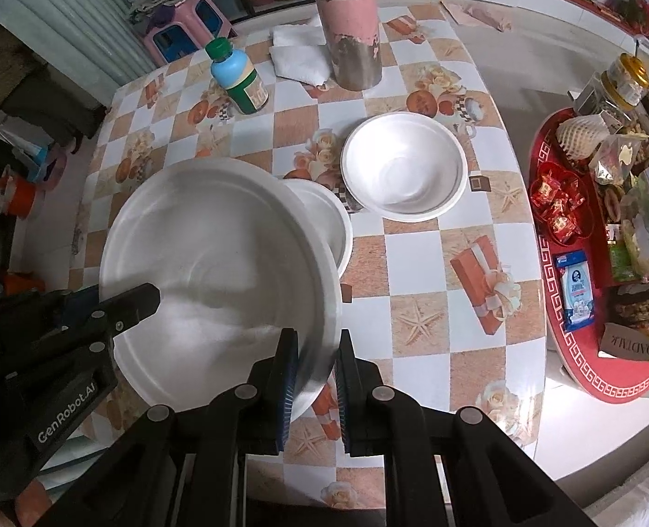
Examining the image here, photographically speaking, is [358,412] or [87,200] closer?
[358,412]

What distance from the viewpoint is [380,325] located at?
0.949 ft

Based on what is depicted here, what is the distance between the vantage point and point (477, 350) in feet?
0.85

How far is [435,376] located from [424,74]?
15.53 inches

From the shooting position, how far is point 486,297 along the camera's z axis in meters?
0.27

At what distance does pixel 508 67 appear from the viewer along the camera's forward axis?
883 millimetres

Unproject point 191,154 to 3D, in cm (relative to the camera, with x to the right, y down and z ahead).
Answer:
(-20.1, -16.6, 37.8)

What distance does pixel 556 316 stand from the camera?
0.41m

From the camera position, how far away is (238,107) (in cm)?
37.7

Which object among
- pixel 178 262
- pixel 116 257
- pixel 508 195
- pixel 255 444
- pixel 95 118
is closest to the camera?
pixel 255 444

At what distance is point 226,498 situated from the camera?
0.129 feet

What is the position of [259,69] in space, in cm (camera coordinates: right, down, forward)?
(-10.6, -32.3, 38.7)

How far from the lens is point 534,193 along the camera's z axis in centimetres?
42.9

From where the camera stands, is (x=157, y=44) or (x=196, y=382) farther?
(x=157, y=44)

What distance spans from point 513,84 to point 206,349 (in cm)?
142.5

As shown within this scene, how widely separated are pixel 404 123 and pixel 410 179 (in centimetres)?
6.5

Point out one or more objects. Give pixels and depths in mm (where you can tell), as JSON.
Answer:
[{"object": "brown packet", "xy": [633, 344]}, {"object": "checkered table", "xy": [429, 254], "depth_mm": 291}, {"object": "bowl", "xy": [406, 170], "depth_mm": 312}, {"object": "small plate", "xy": [327, 221], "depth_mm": 295}, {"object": "big white plate", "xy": [220, 272], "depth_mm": 152}]

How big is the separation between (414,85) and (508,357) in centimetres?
36.3
